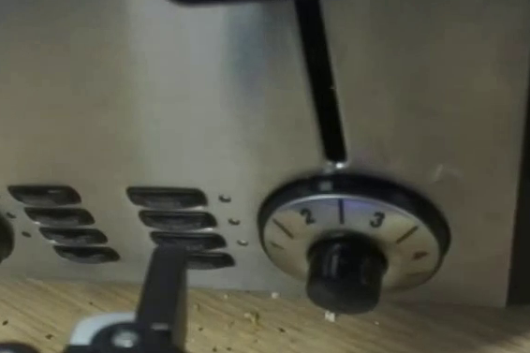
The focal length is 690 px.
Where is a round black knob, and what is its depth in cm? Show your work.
Pixel: (347, 274)
Edges: (344, 313), (349, 234)
Apparent span = sqrt((349 - 344)^2 + (313 - 234)^2) = 79 px
True span: about 2.1 cm
Distance = focal length * true span / apparent span = 690 * 2.1 / 79 = 18.3 cm
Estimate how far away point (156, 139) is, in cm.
17.5
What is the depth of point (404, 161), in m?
0.160
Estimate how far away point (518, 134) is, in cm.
14.6
